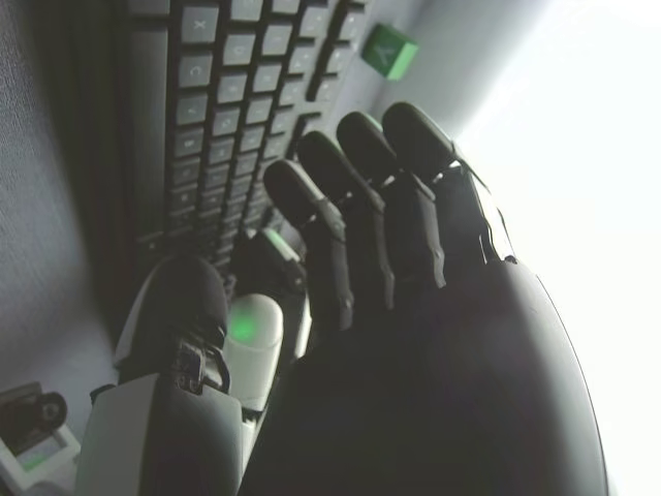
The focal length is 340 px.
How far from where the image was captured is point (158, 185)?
0.18m

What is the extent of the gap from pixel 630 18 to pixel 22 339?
0.52m

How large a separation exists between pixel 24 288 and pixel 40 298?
0.052ft

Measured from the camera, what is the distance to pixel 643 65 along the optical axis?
29.3 cm

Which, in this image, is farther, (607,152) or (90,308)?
(607,152)

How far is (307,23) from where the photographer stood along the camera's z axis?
0.550 feet

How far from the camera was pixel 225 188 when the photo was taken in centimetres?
22.3

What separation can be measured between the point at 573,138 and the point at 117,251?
0.41 m

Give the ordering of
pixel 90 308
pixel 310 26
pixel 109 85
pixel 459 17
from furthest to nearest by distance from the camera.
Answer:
1. pixel 459 17
2. pixel 90 308
3. pixel 310 26
4. pixel 109 85

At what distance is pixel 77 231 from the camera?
0.19 metres

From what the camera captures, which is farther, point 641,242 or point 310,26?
point 641,242

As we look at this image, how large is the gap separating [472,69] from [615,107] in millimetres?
139

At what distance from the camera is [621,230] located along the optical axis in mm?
362

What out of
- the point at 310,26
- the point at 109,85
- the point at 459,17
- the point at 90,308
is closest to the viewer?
the point at 109,85

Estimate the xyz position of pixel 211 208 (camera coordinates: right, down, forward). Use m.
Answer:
(-0.095, -0.037, 0.228)

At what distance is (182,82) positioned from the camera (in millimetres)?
145

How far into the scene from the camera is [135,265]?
0.22 m

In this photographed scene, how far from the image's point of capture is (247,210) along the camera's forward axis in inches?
10.17

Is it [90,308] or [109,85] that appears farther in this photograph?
[90,308]

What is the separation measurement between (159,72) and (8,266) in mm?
128

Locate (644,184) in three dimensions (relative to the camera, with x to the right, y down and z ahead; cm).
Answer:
(28.9, -7.9, 33.2)

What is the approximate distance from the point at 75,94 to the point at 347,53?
141 mm

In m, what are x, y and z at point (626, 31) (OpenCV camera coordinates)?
(0.237, -0.202, 0.287)
